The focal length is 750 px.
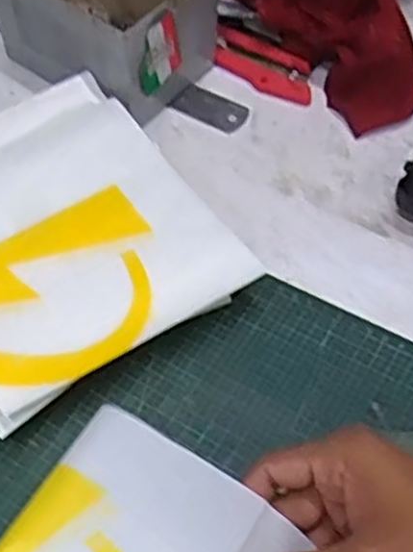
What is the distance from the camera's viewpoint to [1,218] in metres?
0.480

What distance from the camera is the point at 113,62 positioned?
53.2 centimetres

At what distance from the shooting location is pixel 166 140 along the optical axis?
56.9cm

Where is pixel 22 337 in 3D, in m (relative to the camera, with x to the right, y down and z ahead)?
(-0.107, 0.035, 0.428)

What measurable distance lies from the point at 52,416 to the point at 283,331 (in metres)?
0.151

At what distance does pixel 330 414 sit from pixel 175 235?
14.5 centimetres

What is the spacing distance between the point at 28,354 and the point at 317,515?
0.595 feet

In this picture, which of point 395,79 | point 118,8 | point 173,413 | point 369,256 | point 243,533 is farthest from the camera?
point 118,8

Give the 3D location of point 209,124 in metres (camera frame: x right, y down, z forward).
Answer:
(0.001, -0.113, 0.587)

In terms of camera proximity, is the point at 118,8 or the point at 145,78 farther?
the point at 118,8

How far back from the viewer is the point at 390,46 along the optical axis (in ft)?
1.906

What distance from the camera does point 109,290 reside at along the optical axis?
1.465 ft

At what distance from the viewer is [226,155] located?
1.852 ft

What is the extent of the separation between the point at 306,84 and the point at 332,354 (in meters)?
0.243

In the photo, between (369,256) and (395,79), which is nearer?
(369,256)

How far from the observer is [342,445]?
0.348 meters

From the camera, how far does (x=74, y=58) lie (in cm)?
56.2

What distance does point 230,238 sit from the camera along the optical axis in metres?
0.473

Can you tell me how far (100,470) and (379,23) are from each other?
1.290 feet

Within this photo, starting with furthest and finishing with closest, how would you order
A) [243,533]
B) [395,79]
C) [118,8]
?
[118,8]
[395,79]
[243,533]

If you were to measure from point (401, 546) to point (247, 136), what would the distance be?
1.137ft

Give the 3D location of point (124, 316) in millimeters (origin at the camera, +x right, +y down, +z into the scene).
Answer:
(-48, 24, 434)

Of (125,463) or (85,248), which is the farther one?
(85,248)
